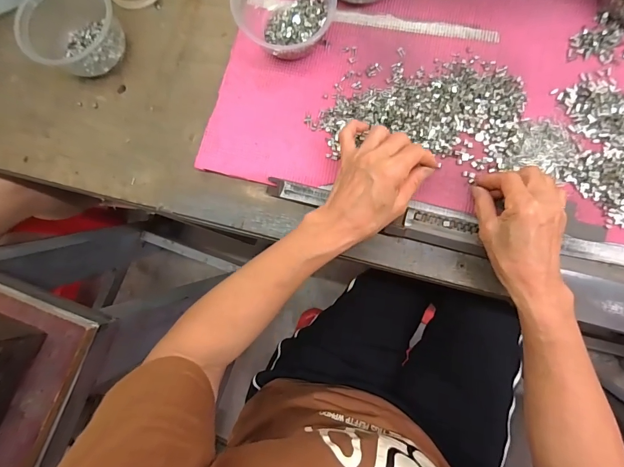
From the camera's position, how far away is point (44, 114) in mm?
472

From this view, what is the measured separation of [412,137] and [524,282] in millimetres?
190

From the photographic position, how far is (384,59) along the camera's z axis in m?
0.415

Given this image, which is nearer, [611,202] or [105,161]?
[611,202]

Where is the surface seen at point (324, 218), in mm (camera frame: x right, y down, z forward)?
(13, -14, 341)

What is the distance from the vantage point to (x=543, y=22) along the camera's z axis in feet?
1.308

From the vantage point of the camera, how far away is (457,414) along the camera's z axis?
53.2cm

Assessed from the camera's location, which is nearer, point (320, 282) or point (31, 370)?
point (31, 370)

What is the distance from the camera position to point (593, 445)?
294 mm

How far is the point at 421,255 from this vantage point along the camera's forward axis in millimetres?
394

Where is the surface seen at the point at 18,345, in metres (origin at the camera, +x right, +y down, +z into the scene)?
(-0.340, 0.130, 0.432)

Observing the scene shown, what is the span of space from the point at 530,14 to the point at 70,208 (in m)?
0.896

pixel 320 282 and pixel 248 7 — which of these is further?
pixel 320 282

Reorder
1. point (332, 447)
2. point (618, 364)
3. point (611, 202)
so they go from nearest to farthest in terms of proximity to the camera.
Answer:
1. point (332, 447)
2. point (611, 202)
3. point (618, 364)

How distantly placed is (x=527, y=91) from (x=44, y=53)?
0.582 m

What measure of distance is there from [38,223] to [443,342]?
0.802 meters

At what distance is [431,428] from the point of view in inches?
21.25

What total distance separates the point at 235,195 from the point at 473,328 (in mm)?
417

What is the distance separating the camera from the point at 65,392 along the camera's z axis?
0.465 metres

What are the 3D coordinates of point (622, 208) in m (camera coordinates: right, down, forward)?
(0.327, -0.027, 0.357)

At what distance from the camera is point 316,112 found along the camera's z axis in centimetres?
41.6

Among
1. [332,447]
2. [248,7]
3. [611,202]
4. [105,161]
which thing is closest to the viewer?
[332,447]

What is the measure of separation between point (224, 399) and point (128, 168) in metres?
0.726
